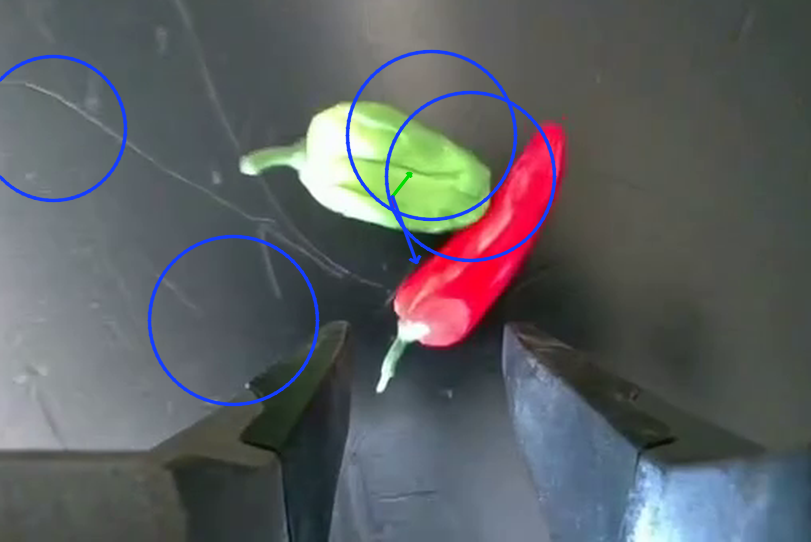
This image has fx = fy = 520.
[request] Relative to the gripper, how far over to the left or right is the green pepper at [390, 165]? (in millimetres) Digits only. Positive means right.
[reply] -9
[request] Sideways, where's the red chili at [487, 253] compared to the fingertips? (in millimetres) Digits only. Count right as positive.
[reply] 10
